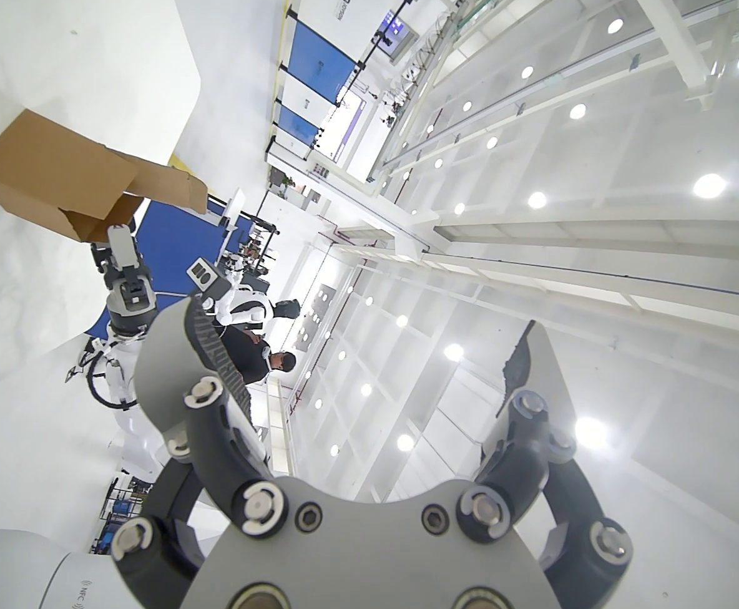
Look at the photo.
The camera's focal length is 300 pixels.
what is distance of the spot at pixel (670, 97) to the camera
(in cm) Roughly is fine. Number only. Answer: 307
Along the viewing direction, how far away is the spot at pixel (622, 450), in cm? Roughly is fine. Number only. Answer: 329
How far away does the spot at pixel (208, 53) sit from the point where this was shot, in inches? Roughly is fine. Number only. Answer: 85
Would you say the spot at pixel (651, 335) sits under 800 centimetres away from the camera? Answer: yes
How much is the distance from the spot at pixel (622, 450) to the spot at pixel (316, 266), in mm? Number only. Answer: 7309
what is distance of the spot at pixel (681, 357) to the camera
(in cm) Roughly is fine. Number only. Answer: 315
